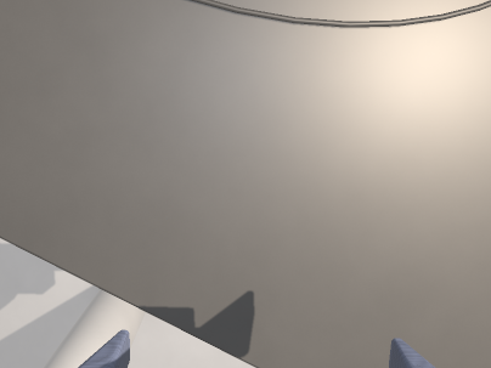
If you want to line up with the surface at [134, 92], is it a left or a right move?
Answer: Left.
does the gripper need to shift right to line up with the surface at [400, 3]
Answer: Yes.
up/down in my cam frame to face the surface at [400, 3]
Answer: Up.
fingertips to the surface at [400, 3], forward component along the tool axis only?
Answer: About 0.119 m.
